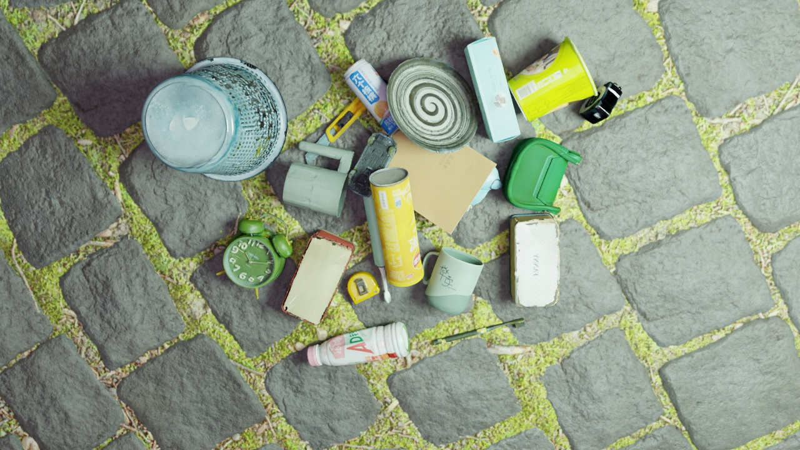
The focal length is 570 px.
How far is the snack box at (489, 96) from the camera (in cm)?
99.6
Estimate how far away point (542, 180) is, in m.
0.99
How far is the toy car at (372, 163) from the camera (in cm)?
103.4
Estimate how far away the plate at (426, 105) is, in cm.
99.5
